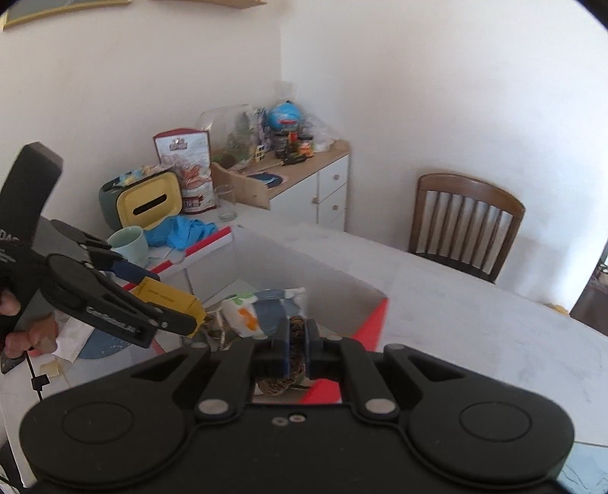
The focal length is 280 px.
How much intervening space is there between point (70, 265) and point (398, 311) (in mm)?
438

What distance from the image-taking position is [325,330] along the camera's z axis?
15.88 inches

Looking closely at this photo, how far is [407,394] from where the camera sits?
66 millimetres

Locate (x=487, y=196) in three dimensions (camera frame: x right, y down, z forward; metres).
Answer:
(0.716, -0.234, 0.870)

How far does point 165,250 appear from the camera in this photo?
0.59m

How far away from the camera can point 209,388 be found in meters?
0.06

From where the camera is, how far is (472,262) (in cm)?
102.9

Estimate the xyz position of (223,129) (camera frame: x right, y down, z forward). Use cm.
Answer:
(-24.6, -43.0, 84.9)

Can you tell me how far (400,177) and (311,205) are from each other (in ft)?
1.44

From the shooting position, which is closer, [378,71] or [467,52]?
[467,52]

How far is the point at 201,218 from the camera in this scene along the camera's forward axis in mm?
713

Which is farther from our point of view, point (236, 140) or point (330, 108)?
point (330, 108)

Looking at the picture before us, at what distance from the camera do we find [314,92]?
109.8 cm

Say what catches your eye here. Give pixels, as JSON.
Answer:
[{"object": "brown bead bracelet", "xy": [295, 342]}]

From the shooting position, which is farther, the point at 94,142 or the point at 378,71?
the point at 378,71

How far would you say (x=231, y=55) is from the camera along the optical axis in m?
0.84

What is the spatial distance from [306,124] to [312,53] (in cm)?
34.3

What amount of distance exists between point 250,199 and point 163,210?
9.49 inches
